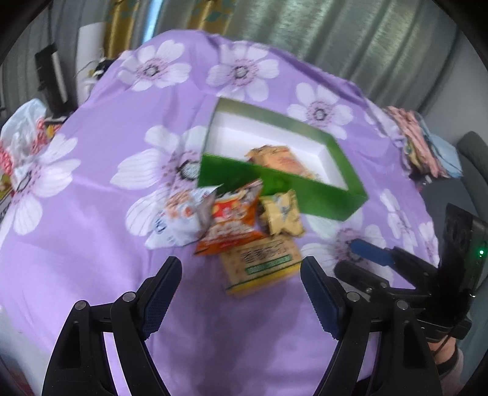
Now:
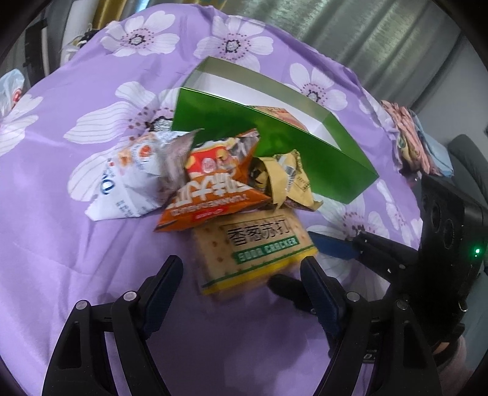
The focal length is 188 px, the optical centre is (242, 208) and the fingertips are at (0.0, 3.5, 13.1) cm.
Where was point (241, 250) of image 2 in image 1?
[251, 265]
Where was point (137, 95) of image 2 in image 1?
[163, 140]
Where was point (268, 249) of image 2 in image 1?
[269, 265]
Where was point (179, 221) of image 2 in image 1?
[209, 248]
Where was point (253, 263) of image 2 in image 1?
[259, 274]
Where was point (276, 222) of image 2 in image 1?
[276, 245]
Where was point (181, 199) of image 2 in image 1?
[210, 235]
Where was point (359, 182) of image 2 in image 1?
[354, 202]
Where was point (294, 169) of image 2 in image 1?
[288, 207]
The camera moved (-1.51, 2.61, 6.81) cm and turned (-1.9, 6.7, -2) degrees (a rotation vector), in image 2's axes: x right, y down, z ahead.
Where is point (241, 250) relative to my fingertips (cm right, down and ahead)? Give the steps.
In image 1: (251, 265)
Lens distortion: small
Corrected for the turn = (251, 265) rotated by (1.9, -6.7, 2) degrees = (227, 258)
Shift in x = 227 − 241 = -14 px
Pixels from centre = 227 − 242 = -15 px
Depth = (focal length × move right − pixels from centre × move ahead) / shift = (188 × (-1.51) − (-15) × 6.81) / (-14) = (-283.88 − (-102.15)) / (-14) = -181.73 / (-14) = 13.0 cm
Right of the camera = (x − centre x) × depth / focal length = (241 − 242) × 13.0 / 188 = -0.1 cm
Down from the camera = (y − centre y) × depth / focal length = (250 − 208) × 13.0 / 188 = 2.9 cm
From the fingertips = (right, down, depth) − fingertips = (-0.1, 2.9, 13.0) − (0.0, 3.5, 13.1) = (-0.1, -0.6, -0.1) cm
Between the fingers? yes
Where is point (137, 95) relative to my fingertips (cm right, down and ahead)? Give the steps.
In image 1: (163, 140)
Lens distortion: too large to triangulate
Depth ≈ 19.2 cm
Right of the camera ≈ -14.3 cm
Down from the camera ≈ -15.3 cm
From the fingertips = (right, down, depth) − fingertips = (-14.3, -15.3, 19.2) − (0.0, 3.5, 13.1) = (-14.3, -18.8, 6.1) cm
Between the fingers? no
